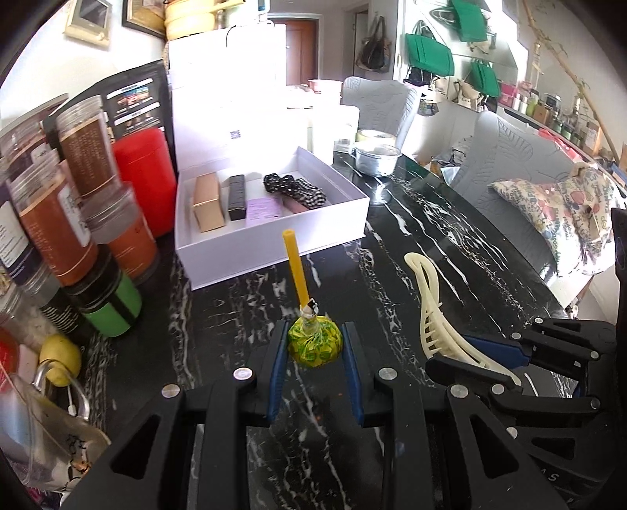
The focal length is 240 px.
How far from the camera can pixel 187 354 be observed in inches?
7.53

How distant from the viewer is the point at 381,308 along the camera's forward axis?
0.233 m

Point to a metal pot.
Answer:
[374, 159]

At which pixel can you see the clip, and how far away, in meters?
(427,306), 0.127 meters

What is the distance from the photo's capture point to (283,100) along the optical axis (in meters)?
0.404

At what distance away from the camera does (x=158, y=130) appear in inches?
9.54

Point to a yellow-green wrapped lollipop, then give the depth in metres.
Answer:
(314,344), 0.101 metres

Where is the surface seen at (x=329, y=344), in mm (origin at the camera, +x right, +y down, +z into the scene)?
(8, 35, 103)

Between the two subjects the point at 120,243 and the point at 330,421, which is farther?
the point at 120,243

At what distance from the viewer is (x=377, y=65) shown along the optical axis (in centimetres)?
156.0

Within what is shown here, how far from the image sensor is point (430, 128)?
1826 mm

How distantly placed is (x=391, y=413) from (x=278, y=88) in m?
0.548

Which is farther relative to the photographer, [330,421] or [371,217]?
[371,217]

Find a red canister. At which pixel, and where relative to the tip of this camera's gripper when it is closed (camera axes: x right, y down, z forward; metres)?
(147, 177), offset (-0.213, -0.149, 0.112)

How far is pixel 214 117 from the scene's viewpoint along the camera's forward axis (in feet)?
1.185

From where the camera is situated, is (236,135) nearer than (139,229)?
No

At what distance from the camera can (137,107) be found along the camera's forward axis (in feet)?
0.832

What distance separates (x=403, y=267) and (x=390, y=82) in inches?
31.44

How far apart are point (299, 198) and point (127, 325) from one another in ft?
0.912

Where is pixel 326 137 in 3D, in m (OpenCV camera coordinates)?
(0.028, -0.257, 0.432)

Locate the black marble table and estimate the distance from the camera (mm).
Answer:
(451, 251), 296 mm

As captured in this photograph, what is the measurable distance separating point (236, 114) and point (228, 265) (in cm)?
31.8

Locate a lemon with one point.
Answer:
(61, 357)
